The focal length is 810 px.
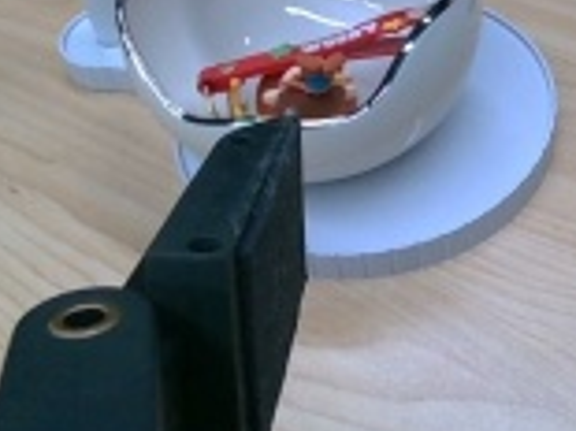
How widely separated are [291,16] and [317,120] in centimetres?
10.1

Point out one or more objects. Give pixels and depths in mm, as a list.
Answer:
- eggshell-shaped bowl (299, 20): 356 mm

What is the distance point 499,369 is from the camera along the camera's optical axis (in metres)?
0.277

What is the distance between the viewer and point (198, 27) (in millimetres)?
353

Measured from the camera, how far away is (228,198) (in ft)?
0.283

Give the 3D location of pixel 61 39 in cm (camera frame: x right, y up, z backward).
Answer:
(-11.3, 9.1, -42.6)

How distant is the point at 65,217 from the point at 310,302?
0.121m

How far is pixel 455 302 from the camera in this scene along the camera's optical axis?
297mm

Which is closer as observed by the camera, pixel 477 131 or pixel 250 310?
pixel 250 310

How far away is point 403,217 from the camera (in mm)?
310

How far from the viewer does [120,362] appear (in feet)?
0.221

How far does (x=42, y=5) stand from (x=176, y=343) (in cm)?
44.0

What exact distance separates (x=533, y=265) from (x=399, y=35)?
10.4cm

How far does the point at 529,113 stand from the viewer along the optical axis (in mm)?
331

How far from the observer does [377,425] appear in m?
0.275

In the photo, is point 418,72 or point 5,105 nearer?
point 418,72

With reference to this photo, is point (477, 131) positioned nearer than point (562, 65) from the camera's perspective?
Yes

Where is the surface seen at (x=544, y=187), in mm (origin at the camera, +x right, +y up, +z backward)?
(106, 11, -322)
